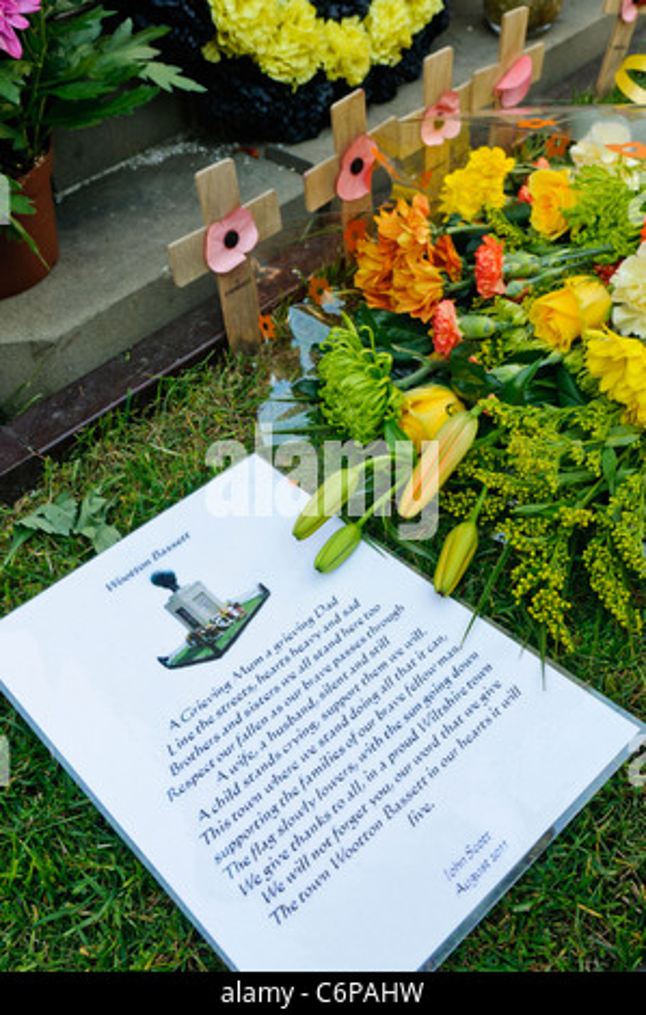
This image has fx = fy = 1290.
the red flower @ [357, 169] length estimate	2 in
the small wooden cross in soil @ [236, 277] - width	3 in
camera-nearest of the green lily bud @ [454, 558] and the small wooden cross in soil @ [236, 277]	the green lily bud
